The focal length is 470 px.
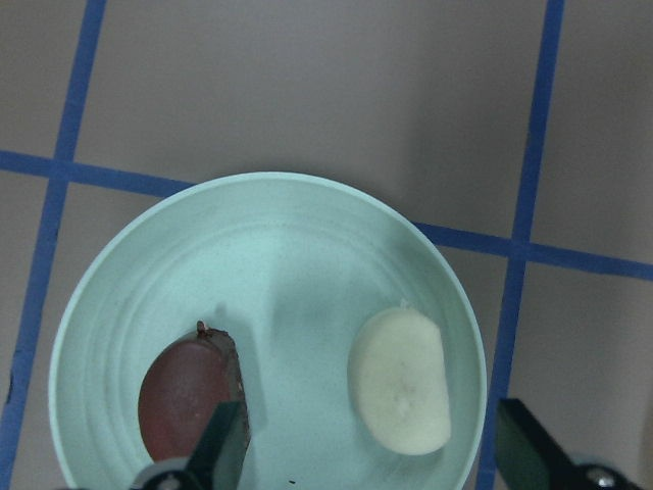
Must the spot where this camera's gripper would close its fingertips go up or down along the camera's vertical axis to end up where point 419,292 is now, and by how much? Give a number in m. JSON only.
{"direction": "up", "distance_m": 0.034}

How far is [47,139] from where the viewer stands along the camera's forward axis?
0.236 m

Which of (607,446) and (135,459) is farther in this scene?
(607,446)

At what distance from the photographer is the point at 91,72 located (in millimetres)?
239

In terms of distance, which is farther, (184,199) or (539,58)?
(539,58)

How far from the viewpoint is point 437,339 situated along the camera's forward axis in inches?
8.20

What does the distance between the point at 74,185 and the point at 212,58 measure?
0.095 metres

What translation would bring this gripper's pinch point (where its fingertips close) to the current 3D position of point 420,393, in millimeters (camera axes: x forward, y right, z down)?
(44, 27, 6)

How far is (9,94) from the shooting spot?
9.28 inches

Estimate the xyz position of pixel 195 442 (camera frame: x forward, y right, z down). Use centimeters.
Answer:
(19.6, -5.6, 8.3)

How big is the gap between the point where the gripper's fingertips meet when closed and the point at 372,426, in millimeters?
48

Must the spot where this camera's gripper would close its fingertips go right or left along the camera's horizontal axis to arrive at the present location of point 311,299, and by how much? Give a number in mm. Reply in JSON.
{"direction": "left", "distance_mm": 22}

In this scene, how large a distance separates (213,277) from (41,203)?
9.4 cm

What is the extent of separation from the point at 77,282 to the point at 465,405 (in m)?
0.200

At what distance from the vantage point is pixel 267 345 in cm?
23.7

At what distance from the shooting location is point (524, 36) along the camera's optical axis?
254mm

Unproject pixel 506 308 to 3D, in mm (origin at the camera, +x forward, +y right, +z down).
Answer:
(250, 93, 34)

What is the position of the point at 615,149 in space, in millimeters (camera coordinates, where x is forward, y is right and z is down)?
(255, 155, -51)

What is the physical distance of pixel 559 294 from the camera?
0.252 metres

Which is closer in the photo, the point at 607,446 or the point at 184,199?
the point at 184,199

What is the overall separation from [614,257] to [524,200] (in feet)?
0.192

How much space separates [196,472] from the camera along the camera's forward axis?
10.6 cm

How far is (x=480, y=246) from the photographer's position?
0.249 m

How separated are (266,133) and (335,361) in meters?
0.122

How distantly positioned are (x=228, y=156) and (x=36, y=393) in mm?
151
